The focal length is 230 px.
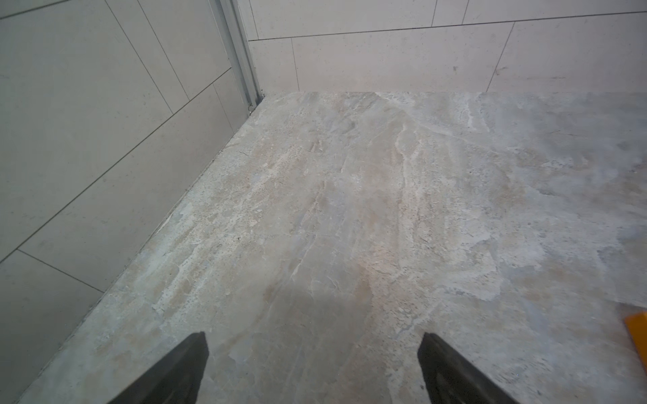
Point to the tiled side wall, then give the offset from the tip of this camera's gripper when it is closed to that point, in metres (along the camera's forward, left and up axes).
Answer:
(88, 140), offset (0.139, 0.230, 0.123)

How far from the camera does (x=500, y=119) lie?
286 millimetres

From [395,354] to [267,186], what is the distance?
0.653 feet

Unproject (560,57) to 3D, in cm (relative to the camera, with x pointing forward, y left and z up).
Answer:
(30.0, -32.7, 19.5)

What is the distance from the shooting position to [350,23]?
0.341 meters

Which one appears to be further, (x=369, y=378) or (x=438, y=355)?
(x=369, y=378)

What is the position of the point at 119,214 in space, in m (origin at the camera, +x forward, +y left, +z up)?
(0.268, 0.229, 0.001)

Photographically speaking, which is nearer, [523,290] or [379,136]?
[523,290]

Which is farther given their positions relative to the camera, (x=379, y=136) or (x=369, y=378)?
(x=379, y=136)

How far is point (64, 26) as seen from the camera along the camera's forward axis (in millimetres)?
208

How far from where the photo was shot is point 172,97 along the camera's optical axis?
314 millimetres

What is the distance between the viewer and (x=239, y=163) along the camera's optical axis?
0.302 meters

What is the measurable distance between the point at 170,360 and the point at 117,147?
0.280 m

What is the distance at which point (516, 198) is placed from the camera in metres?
0.211

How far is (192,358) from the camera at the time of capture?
8.1 centimetres

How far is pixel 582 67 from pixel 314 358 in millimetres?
472

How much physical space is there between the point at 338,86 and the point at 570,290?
0.387 meters

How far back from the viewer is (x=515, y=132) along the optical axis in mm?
266
